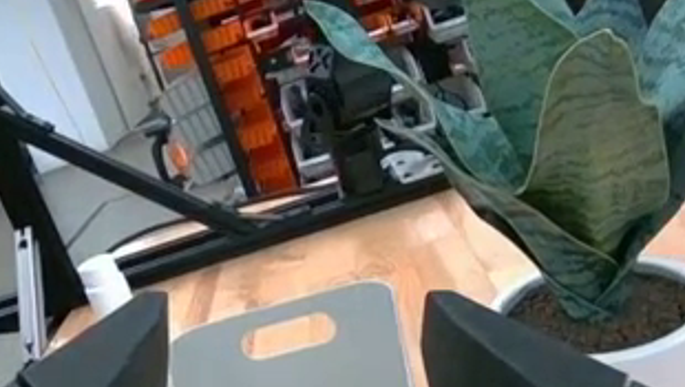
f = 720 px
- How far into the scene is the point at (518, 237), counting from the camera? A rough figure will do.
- 32 cm.
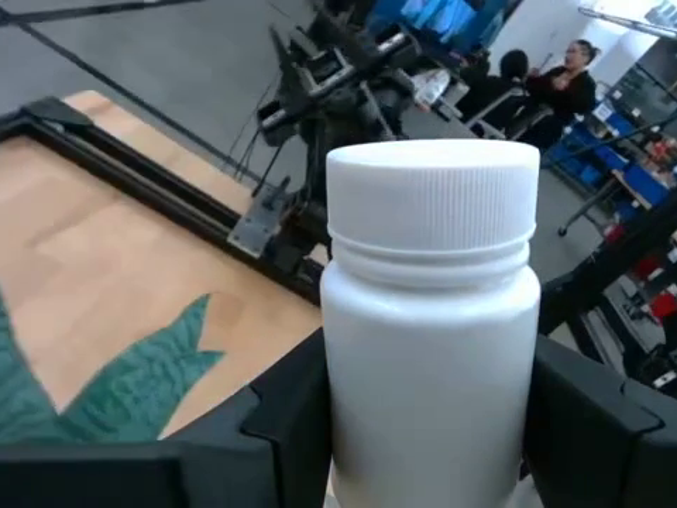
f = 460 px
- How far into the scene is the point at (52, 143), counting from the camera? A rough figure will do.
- 62 cm.
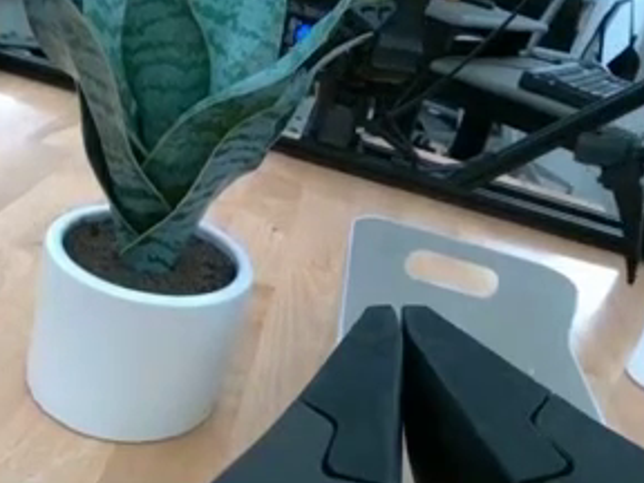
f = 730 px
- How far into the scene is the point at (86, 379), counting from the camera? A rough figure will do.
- 31 cm.
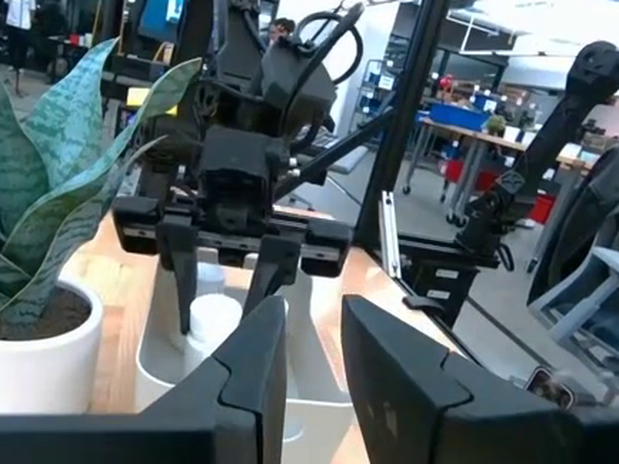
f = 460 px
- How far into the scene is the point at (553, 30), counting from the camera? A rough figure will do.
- 513 cm.
